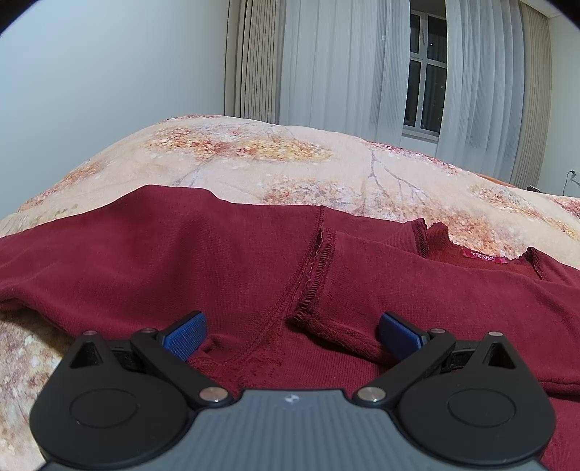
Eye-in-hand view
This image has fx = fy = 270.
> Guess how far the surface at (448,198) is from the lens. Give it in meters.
I'd estimate 0.313 meters.
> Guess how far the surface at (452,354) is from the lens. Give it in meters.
I'd estimate 0.083 meters.
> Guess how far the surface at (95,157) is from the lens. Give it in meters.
I'd estimate 0.374 meters.
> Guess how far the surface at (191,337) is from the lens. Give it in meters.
I'd estimate 0.114 meters.
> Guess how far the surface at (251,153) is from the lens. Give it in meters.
I'd estimate 0.350 meters.
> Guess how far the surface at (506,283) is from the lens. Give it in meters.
I'd estimate 0.177 meters.
